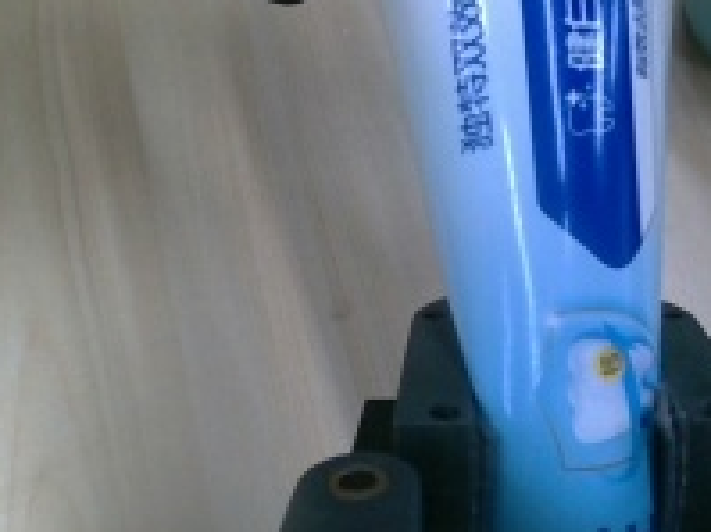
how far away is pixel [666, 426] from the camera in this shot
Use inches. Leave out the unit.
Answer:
2.9
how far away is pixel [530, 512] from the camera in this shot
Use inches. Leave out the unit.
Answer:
3.0
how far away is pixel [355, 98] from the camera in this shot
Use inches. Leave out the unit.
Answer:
9.6
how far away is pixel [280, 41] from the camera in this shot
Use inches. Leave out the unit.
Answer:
10.3
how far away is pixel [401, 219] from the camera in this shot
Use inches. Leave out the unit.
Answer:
8.6
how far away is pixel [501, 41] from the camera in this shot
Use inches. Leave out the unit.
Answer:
2.7
